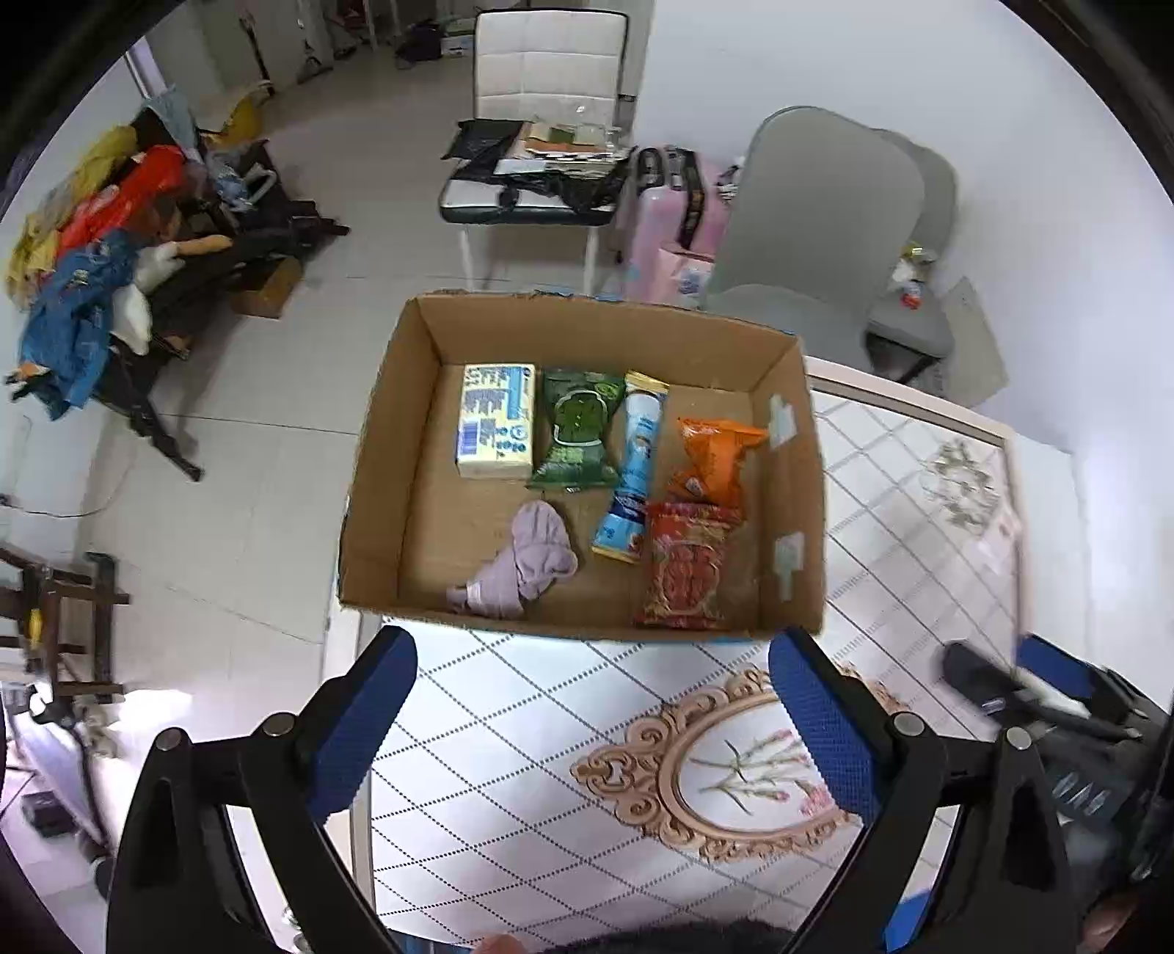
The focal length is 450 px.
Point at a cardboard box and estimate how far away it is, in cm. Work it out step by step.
Pixel: (422, 528)
Edges: (575, 636), (609, 303)
Apparent span = √((609 - 575)² + (636 - 303)²) = 335 px
True span ≈ 27.9 cm
Depth = focal length × true span / apparent span = 450 × 27.9 / 335 = 37.5 cm
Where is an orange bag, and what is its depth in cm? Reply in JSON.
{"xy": [715, 445], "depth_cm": 36.5}
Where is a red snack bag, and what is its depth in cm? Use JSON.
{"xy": [687, 534], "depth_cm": 36.7}
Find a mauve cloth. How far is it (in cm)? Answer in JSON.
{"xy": [540, 555], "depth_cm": 34.0}
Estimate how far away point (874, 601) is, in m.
0.40
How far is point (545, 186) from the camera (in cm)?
88.5
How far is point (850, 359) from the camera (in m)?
0.83
